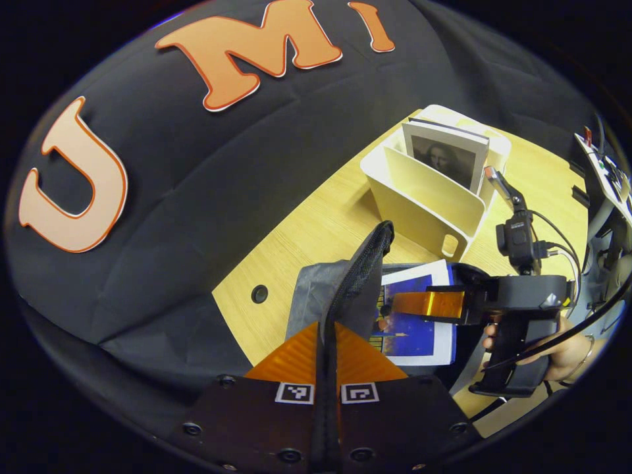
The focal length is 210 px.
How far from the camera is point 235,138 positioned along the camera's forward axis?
369 mm

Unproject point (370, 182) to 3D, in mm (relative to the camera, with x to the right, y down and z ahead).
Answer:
(106, -120, 387)

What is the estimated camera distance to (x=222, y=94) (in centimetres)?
27.6

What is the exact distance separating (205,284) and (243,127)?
50.0cm

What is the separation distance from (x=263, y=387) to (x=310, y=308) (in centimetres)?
37.7

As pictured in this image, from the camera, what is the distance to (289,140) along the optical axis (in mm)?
466

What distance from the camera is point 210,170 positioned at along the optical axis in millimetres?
380

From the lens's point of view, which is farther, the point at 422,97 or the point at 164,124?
the point at 422,97

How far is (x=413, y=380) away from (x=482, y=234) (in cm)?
46.8

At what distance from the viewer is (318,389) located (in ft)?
0.222

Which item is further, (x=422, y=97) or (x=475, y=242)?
(x=422, y=97)

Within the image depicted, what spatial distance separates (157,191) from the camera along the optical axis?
0.317 m

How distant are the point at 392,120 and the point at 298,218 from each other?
0.587 metres

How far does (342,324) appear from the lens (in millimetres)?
136

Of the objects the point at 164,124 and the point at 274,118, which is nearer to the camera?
the point at 164,124

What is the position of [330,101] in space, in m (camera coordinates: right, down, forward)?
(0.037, -0.411, 0.450)

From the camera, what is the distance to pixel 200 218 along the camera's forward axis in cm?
43.5
